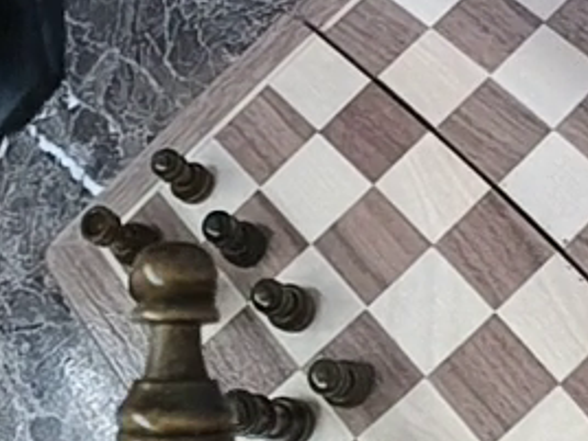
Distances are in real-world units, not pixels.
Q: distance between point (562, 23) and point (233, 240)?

5.6 inches

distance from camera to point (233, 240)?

9.9 inches

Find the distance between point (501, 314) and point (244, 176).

4.2 inches

